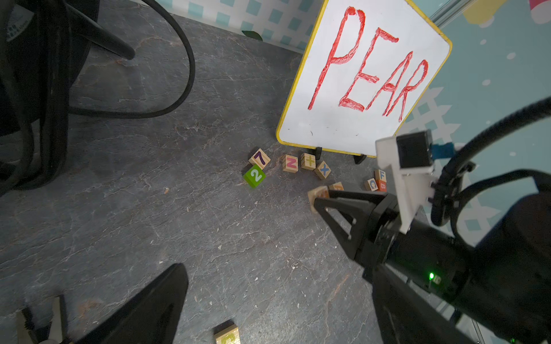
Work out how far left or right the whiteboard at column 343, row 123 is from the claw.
right 14.3 centimeters
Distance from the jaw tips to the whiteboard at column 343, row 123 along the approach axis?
approx. 35.1 centimeters
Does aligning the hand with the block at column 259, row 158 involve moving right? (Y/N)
N
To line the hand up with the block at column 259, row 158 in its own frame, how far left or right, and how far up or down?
left 3.4 centimeters, then down 6.1 centimeters
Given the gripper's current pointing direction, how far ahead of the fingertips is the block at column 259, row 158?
approx. 26.6 centimeters
